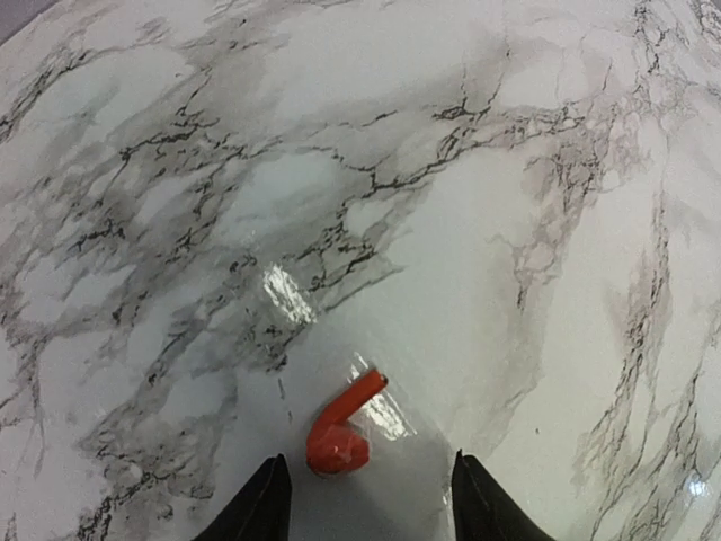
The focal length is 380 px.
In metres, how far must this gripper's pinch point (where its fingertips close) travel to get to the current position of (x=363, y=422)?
0.016

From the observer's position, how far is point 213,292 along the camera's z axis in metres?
0.104

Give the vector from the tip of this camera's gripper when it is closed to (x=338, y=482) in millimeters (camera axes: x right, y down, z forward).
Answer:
(-9, 5, 5)

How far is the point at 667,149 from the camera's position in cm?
14.1

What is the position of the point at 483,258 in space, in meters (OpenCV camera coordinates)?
(0.037, -0.006, 0.116)

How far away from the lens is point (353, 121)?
12.0 centimetres

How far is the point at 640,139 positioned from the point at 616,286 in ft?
0.259

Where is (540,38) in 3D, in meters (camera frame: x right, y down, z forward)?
(0.081, -0.113, 0.142)

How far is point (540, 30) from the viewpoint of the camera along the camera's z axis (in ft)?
0.471

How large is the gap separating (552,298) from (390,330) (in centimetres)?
5.6

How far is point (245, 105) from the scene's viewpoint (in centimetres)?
11.6

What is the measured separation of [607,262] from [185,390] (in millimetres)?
149

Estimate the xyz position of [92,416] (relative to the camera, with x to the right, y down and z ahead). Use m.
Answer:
(-0.085, 0.043, 0.091)

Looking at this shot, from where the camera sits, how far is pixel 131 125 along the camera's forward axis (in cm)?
11.0

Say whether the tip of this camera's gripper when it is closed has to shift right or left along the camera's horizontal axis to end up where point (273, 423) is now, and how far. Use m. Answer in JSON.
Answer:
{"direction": "left", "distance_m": 0.027}

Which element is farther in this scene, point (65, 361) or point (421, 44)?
point (421, 44)

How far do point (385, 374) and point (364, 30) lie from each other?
0.127m

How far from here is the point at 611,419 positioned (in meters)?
0.111

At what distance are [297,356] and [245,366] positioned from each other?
0.051 ft

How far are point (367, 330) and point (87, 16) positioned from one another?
195 millimetres

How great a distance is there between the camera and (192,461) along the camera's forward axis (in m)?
0.094

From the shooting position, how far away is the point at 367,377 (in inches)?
4.00

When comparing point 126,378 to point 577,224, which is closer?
point 126,378

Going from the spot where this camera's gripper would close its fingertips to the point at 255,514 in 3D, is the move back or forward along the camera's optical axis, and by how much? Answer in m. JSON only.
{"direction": "back", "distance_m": 0.027}

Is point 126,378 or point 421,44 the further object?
point 421,44
